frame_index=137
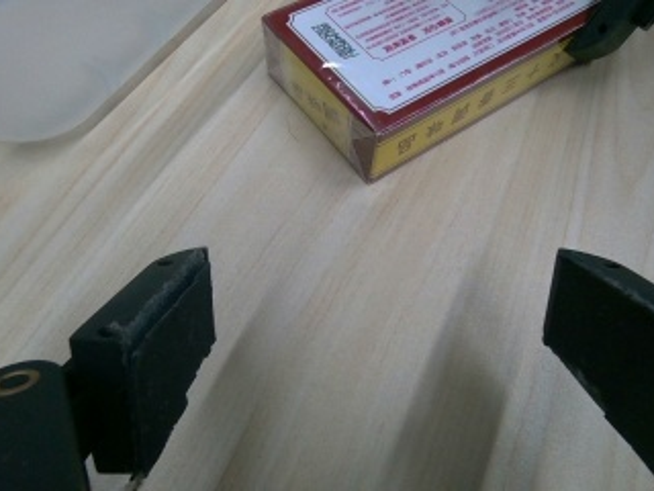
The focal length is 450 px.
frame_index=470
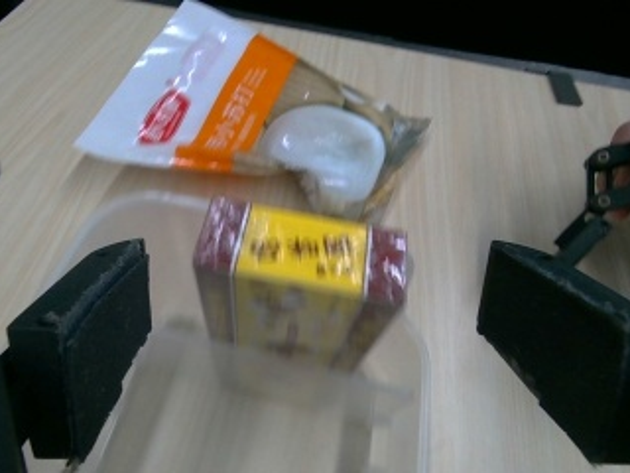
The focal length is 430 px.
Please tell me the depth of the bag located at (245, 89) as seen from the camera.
Around 29.8 centimeters.
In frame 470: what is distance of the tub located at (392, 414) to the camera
The camera is 19.6 centimeters from the tub located at (392, 414).
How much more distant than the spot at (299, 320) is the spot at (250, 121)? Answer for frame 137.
The spot at (250, 121) sits 2.9 centimeters further back.
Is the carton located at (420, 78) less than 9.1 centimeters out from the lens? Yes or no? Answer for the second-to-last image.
No.
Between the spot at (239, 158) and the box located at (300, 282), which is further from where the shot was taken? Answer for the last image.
The more distant is the spot at (239, 158).
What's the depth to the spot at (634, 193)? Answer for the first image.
The camera is 14.2 centimeters from the spot at (634, 193).
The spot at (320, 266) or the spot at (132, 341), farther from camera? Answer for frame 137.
The more distant is the spot at (320, 266).
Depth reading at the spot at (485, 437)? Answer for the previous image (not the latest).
About 10.9 centimeters.
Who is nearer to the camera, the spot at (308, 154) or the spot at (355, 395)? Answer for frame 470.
The nearer one is the spot at (355, 395).
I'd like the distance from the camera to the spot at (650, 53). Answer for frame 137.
Around 17.3 centimeters.
